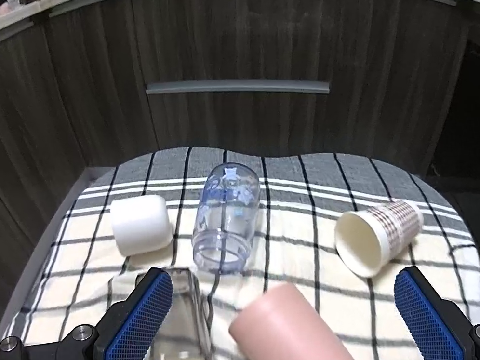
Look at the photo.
Which is it in the photo: is the pink cup at [279, 330] to the left or to the right of the white cup at [140, 221]? Answer: right
Toward the paper cup at [370, 236]: must the pink cup at [279, 330] shift left or right in the frame? Answer: right
To land on the pink cup at [279, 330], should the white cup at [140, 221] move up or down on screen? Answer: down
Compared with the paper cup at [370, 236], is the pink cup at [279, 330] down or up in the picture? Answer: down
